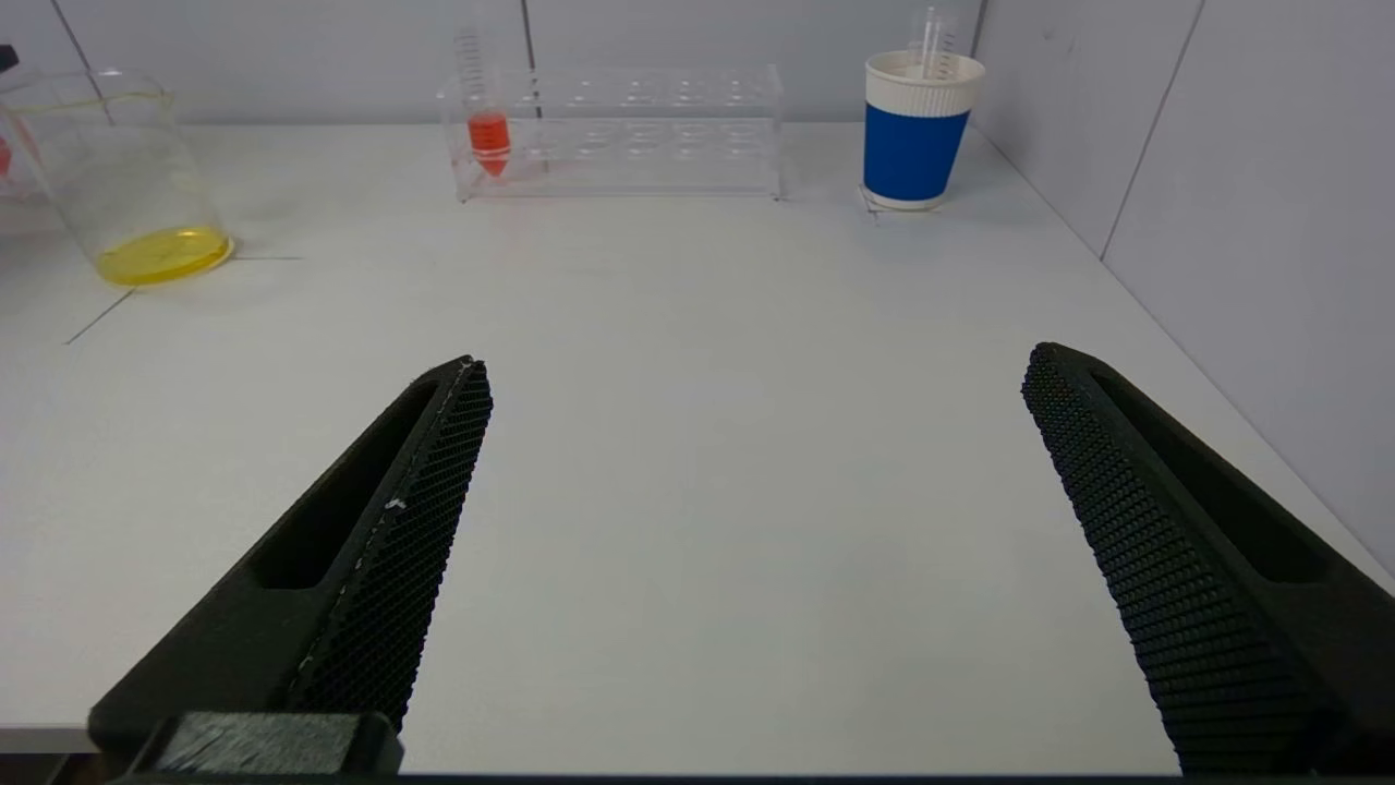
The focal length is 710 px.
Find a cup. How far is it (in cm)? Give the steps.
Pixel: (918, 107)
Edges: (913, 209), (924, 79)
Span in pixels = √((924 − 913)² + (209 − 79)²) = 130 px
Physical span ≈ 8.7 cm
Depth = focal length × physical span / span in pixels = 710 × 8.7 / 130 = 47.5 cm
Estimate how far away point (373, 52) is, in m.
0.63
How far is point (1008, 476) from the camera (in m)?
0.30
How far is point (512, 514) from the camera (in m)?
0.28
